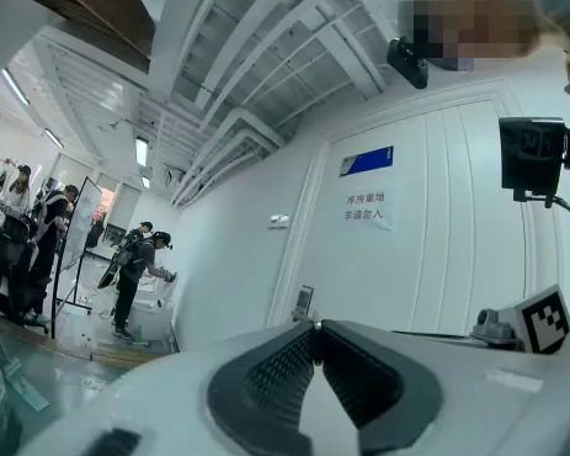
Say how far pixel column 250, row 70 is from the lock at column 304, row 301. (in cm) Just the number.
171.9

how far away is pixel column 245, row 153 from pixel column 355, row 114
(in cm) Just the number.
127.1

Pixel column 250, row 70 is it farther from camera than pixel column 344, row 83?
yep

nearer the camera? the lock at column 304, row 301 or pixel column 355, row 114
lock at column 304, row 301

